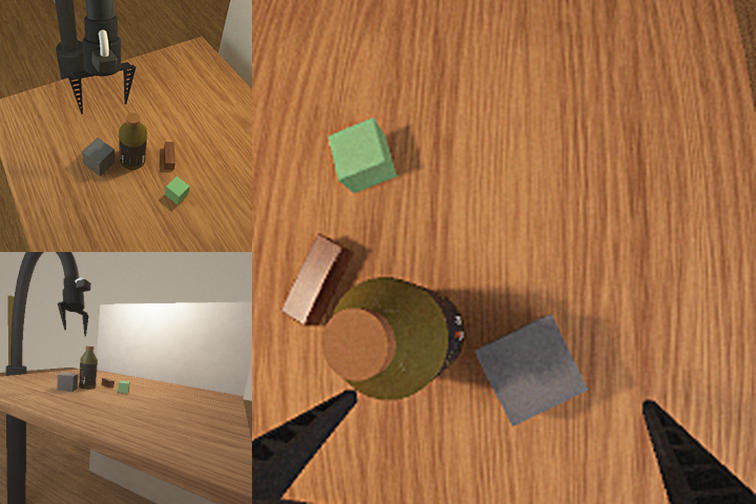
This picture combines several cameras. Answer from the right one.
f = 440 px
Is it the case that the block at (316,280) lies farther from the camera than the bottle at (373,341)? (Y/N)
Y

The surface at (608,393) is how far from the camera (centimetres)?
Estimated at 32.2 cm.

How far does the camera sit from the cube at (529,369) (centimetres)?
Around 27.3 cm.

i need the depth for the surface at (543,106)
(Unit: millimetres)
356 mm.

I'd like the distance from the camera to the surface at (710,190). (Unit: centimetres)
It's roughly 34.5 cm from the lens.

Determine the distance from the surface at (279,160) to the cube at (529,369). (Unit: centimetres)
They're about 27.5 cm apart.

